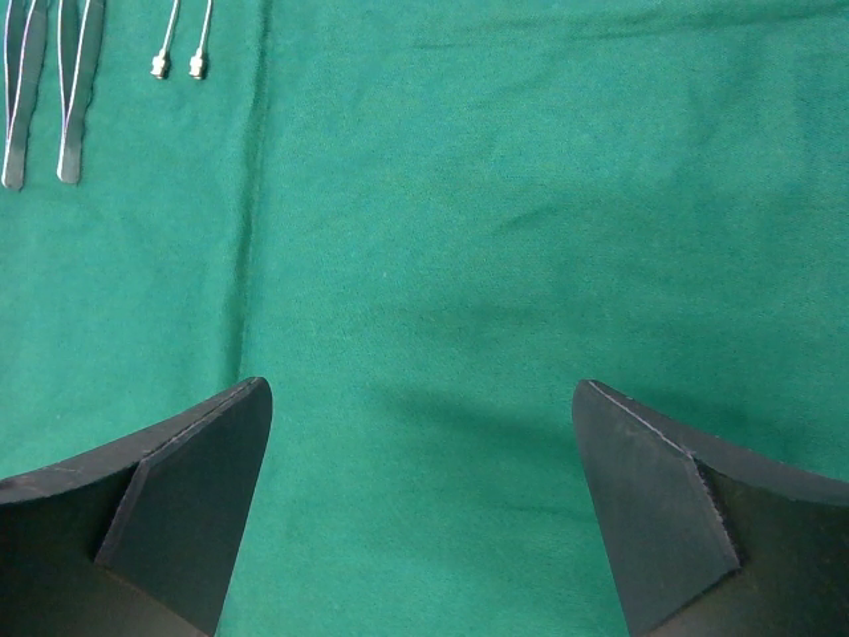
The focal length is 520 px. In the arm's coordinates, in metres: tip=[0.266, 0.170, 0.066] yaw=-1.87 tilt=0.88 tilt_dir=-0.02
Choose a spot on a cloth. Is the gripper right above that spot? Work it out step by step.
Cloth: at (419, 212)
Where the gripper would land: (465, 357)
Gap right in the image ≈ -0.020 m
Gap up in the image ≈ 0.059 m
Image right, in the arm's axes = (cos(yaw), sin(yaw)) = (cos(-1.87), sin(-1.87)) = (-0.295, -0.956)
Image up, in the arm's axes = (-sin(yaw), cos(yaw)) = (0.956, -0.295)
Move = gap right × image right + gap up × image up = -0.020 × (-0.295, -0.956) + 0.059 × (0.956, -0.295) = (0.062, 0.002) m
Target = tip + move = (0.266, 0.170) + (0.062, 0.002) = (0.328, 0.172) m
Distance to move = √(0.062² + 0.002²) = 0.062 m
Lined up (within 0.02 m)? 0.062 ≥ 0.02, so no
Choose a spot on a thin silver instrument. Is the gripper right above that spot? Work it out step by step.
Thin silver instrument: at (24, 25)
Where the gripper would land: (465, 357)
Gap right in the image ≈ -0.239 m
Gap up in the image ≈ 0.166 m
Image right, in the arm's axes = (cos(yaw), sin(yaw)) = (cos(-1.87), sin(-1.87)) = (-0.295, -0.956)
Image up, in the arm's axes = (-sin(yaw), cos(yaw)) = (0.956, -0.295)
Move = gap right × image right + gap up × image up = -0.239 × (-0.295, -0.956) + 0.166 × (0.956, -0.295) = (0.229, 0.180) m
Target = tip + move = (0.266, 0.170) + (0.229, 0.180) = (0.495, 0.350) m
Distance to move = √(0.229² + 0.180²) = 0.291 m
Lined up (within 0.02 m)? 0.291 ≥ 0.02, so no
